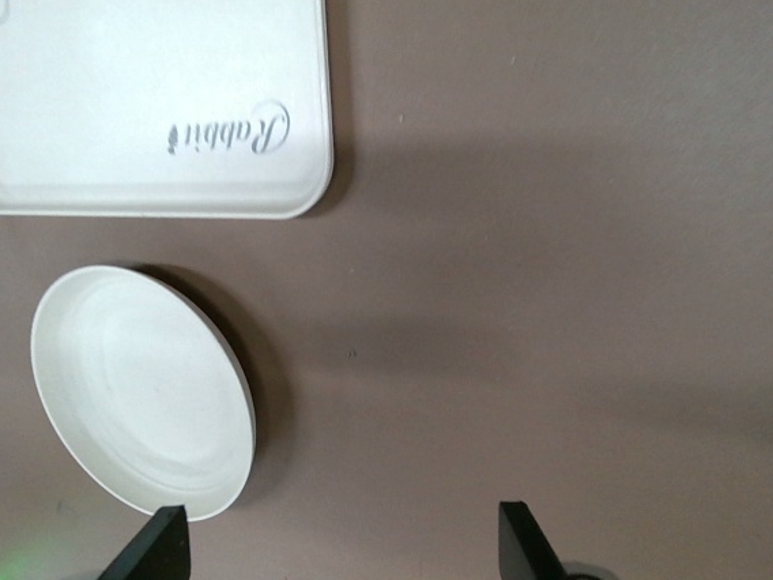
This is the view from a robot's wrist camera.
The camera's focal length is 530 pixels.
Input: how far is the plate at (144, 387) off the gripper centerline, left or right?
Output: My estimate is 6.6 in to the left.
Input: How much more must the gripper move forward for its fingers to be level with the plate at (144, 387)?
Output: 9.5 in ahead.
